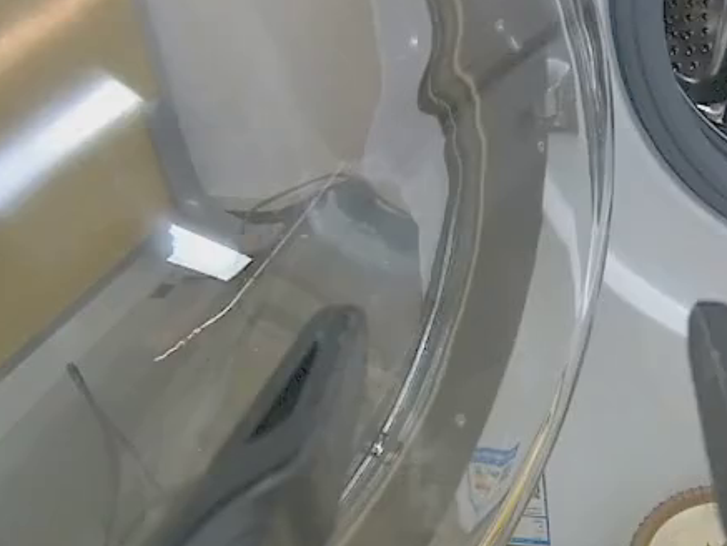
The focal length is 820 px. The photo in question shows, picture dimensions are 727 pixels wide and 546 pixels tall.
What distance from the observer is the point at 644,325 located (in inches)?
19.75

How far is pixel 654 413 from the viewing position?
537 mm

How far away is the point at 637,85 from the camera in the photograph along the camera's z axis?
0.435 metres

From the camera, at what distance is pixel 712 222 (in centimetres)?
46.6

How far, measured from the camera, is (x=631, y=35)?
0.421m

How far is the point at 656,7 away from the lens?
410 mm

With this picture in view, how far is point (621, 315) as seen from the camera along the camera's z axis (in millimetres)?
503

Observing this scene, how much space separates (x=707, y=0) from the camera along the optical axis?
28.86 inches

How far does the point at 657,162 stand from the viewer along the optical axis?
18.08 inches
